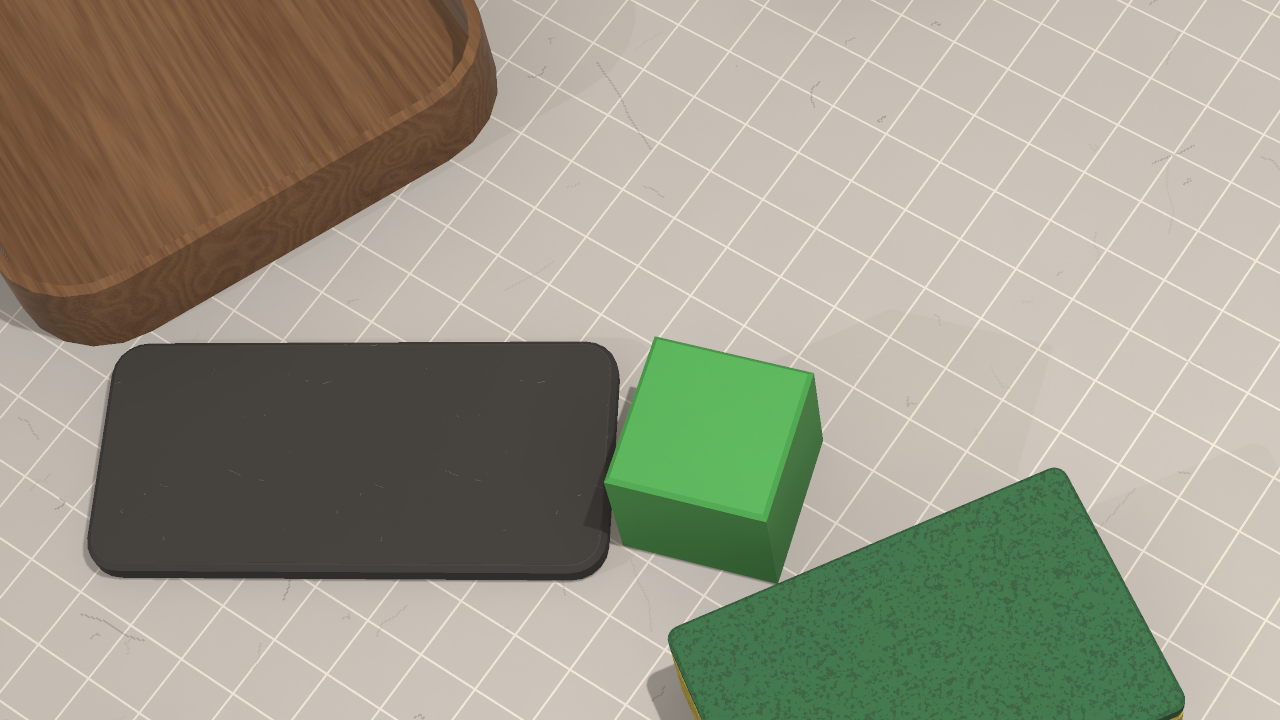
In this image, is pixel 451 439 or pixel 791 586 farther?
pixel 451 439

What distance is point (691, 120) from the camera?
2.769 feet

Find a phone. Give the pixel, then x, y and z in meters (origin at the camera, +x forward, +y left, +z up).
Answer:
[357,461], at (0.797, 0.079, -0.028)

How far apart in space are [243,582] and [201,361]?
6.7 cm

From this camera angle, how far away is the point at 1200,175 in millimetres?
816

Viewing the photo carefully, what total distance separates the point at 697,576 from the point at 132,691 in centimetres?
15.7

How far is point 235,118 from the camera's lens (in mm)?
859

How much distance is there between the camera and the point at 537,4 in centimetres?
86.9

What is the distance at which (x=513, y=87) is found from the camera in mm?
856

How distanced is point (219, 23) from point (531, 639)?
227mm

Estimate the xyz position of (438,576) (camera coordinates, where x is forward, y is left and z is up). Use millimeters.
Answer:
(783, 55, -59)

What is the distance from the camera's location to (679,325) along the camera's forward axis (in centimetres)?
81.4

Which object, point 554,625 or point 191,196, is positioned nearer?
point 554,625

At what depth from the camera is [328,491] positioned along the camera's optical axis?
0.794 metres

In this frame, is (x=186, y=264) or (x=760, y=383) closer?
(x=760, y=383)

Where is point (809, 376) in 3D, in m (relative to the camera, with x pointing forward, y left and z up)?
(0.753, -0.045, -0.004)

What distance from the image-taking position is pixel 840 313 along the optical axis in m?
0.810

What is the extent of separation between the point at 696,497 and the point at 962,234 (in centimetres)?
13.0
